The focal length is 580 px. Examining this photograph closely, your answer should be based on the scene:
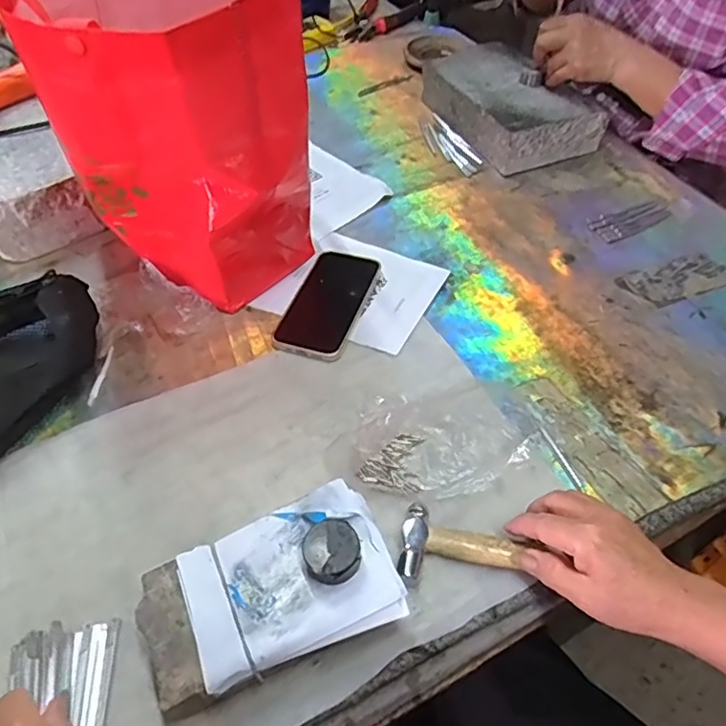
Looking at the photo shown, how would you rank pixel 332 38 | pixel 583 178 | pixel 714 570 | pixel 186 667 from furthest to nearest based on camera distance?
pixel 332 38, pixel 714 570, pixel 583 178, pixel 186 667

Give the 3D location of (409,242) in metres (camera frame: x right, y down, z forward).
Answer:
(0.054, -0.140, 0.677)

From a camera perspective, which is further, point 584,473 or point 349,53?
point 349,53

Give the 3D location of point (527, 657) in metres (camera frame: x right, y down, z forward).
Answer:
(0.135, 0.241, 0.478)

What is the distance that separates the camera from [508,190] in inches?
29.03

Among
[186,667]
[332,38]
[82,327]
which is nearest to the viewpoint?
[186,667]

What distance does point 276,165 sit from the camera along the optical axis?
20.87 inches

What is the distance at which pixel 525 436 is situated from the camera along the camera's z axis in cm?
50.0

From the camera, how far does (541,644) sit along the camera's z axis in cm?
49.9

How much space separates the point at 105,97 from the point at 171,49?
0.08 meters

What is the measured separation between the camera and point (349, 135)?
0.81 metres

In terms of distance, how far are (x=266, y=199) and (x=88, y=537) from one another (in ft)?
1.06

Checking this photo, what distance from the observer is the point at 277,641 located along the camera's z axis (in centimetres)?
37.1

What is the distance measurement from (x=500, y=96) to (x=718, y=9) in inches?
10.24

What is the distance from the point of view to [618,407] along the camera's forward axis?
0.53 meters

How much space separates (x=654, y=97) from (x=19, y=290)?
0.74 m

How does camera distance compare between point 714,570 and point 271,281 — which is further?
point 714,570

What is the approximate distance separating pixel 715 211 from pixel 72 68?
0.69 meters

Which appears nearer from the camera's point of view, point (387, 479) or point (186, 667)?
point (186, 667)

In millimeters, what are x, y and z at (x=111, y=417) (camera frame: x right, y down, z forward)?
(-228, 50, 529)

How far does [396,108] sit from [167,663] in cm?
76.7

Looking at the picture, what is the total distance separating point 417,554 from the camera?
435mm

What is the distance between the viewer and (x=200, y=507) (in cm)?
47.4
